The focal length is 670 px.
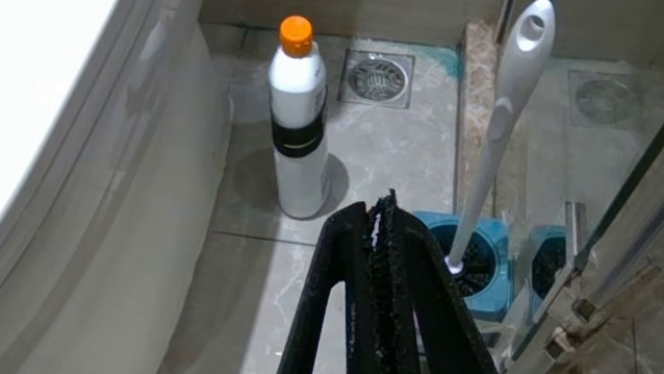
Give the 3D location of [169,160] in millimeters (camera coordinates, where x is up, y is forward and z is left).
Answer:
(26, 686, 168)

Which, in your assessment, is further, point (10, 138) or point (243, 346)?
point (243, 346)

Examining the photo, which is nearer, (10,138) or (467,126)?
(10,138)

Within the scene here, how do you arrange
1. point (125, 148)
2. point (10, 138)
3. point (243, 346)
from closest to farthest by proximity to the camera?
1. point (10, 138)
2. point (125, 148)
3. point (243, 346)

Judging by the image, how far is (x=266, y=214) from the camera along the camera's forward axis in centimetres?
83.4

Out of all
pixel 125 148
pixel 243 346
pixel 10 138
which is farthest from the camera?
pixel 243 346

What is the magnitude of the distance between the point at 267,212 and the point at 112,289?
0.909 feet

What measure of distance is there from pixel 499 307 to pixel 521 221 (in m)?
0.076

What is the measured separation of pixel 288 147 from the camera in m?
0.709

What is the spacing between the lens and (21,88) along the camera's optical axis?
36.2 centimetres

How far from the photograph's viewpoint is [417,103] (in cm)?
93.8

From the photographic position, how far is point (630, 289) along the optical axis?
372mm

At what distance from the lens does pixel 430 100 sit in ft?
3.085

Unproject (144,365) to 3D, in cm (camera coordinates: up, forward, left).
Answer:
(-19.4, 71.0, 20.7)

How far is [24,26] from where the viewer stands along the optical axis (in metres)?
0.388

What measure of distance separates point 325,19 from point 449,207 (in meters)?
0.334

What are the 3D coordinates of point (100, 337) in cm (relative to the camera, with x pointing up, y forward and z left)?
(-13.6, 59.4, 21.3)

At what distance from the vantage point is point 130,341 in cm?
65.6

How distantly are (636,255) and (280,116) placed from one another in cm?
40.6

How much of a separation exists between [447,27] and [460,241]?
1.578ft

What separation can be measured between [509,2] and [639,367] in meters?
0.464

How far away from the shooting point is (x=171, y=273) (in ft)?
2.388

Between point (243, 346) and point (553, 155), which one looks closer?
point (553, 155)
